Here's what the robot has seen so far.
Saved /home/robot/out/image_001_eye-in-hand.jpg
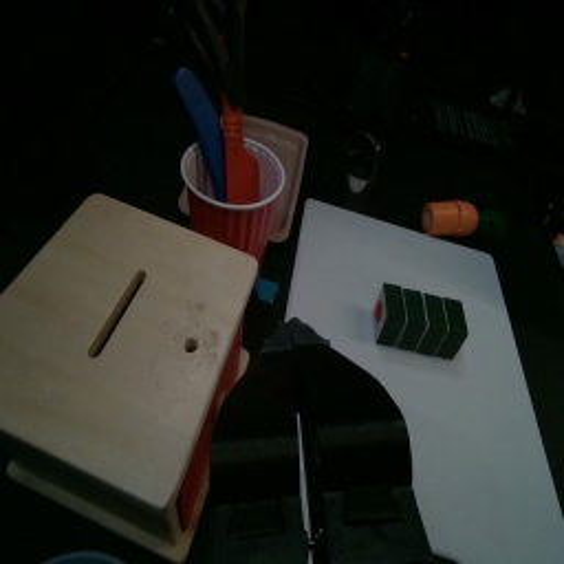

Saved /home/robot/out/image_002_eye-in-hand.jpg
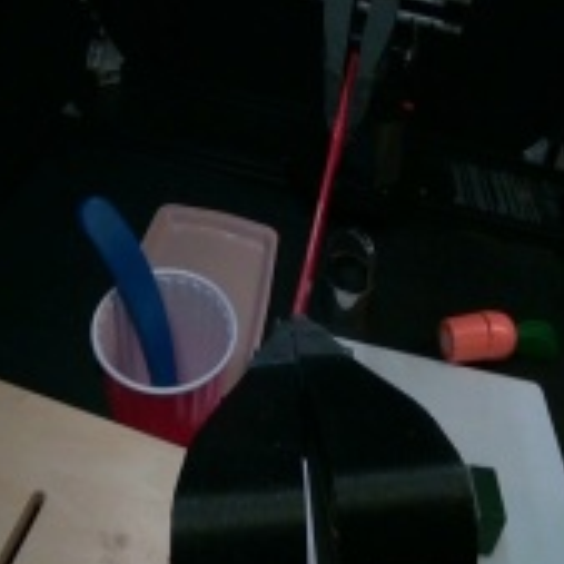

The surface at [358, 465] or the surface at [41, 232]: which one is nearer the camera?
the surface at [358, 465]
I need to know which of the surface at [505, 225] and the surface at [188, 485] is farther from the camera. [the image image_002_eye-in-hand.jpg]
the surface at [505, 225]
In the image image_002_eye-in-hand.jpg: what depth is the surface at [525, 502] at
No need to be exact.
434mm
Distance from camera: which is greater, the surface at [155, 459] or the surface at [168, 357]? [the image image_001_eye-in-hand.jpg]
the surface at [168, 357]
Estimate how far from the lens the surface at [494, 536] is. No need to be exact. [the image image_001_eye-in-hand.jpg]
297mm
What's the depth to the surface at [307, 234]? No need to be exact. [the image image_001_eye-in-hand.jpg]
473mm
